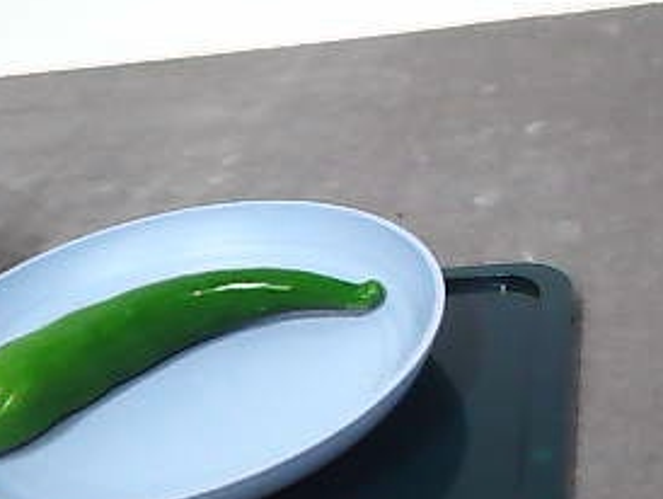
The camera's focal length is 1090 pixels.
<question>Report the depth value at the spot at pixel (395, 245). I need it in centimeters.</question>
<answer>Its depth is about 40.7 centimeters.</answer>
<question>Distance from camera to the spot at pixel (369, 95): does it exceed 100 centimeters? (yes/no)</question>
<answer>No</answer>
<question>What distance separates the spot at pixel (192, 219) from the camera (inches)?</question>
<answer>18.2 inches or so.</answer>
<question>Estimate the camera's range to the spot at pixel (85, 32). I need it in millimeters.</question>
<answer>Looks like 796 millimeters.</answer>
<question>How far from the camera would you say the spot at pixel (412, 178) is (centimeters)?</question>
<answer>Close to 53.8 centimeters.</answer>
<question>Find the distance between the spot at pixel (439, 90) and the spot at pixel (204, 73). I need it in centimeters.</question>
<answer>It comes to 18.6 centimeters.</answer>
